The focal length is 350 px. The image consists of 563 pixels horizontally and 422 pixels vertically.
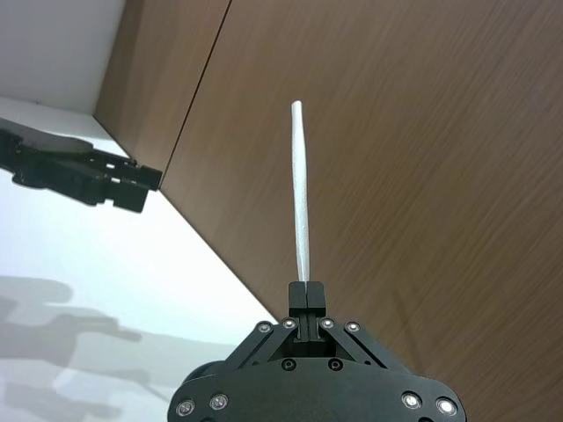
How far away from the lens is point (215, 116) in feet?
1.933

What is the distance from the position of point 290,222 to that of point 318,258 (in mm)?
66

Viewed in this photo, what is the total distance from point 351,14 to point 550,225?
0.327 meters

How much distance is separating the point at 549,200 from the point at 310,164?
0.878 ft

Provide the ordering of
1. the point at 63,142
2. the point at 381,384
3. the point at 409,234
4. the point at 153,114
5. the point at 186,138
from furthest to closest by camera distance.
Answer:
the point at 153,114, the point at 186,138, the point at 409,234, the point at 63,142, the point at 381,384

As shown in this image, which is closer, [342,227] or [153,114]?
[342,227]

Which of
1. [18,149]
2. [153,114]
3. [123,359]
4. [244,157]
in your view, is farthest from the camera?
[153,114]

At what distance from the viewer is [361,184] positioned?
0.427 meters

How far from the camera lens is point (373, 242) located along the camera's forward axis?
1.373ft

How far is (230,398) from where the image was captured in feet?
0.302

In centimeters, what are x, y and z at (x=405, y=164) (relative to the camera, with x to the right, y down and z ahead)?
(13.9, -5.3, 39.3)

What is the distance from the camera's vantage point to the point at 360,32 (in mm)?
424

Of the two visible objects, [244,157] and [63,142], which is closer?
[63,142]

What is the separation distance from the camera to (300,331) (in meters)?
0.139

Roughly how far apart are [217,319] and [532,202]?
378 mm

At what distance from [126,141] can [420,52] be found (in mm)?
630

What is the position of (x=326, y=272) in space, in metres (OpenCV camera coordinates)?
(0.058, 0.082, 0.460)

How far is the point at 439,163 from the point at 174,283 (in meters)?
0.368

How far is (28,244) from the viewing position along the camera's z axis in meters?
0.414

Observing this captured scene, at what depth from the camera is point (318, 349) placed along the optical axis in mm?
133

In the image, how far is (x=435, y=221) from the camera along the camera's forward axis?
0.374 metres

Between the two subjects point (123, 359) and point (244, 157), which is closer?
point (123, 359)

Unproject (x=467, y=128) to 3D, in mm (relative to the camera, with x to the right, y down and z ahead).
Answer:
(189, -85, 352)
